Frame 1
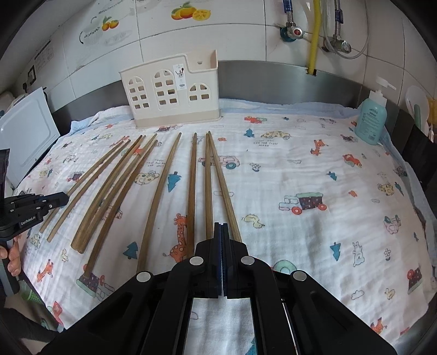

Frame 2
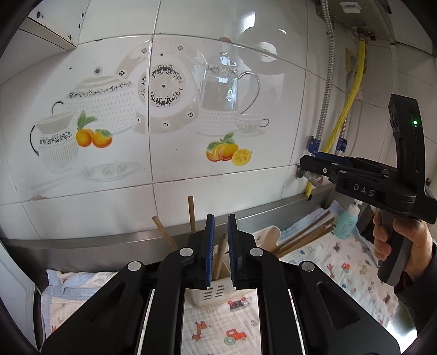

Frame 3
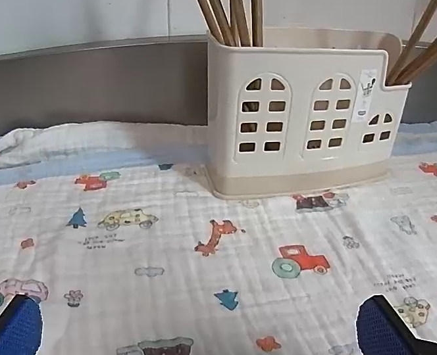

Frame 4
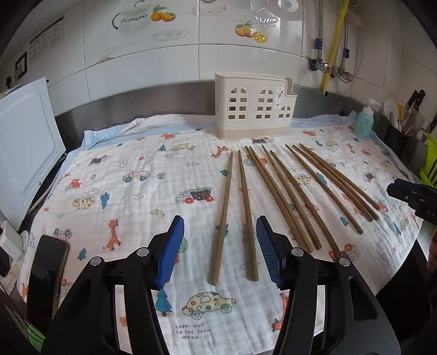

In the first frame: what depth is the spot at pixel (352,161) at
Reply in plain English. The distance between the lens and the spot at pixel (352,161) is 20.9 cm.
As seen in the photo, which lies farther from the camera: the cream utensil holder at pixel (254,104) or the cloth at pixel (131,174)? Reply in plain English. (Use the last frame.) Between the cream utensil holder at pixel (254,104) and the cloth at pixel (131,174), the one lying at greater depth is the cream utensil holder.
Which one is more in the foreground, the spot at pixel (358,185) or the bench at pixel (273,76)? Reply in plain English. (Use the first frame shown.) Between the spot at pixel (358,185) and the bench at pixel (273,76), the one closer to the camera is the spot at pixel (358,185).
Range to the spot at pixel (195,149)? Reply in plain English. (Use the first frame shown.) The spot at pixel (195,149) is at a depth of 24.4 cm.
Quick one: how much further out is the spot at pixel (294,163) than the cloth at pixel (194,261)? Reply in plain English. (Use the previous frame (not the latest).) The camera's distance to the spot at pixel (294,163) is greater than its distance to the cloth at pixel (194,261) by 6.2 cm.
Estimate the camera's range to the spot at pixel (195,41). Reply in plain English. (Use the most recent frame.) Looking through the camera, the spot at pixel (195,41) is about 33.2 cm away.
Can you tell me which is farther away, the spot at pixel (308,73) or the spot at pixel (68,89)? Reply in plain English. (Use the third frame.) Between the spot at pixel (68,89) and the spot at pixel (308,73), the one that lies farther from the camera is the spot at pixel (68,89).
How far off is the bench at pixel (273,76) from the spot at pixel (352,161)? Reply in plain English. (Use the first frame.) The real-world distance between the spot at pixel (352,161) and the bench at pixel (273,76) is approximately 27.7 cm.
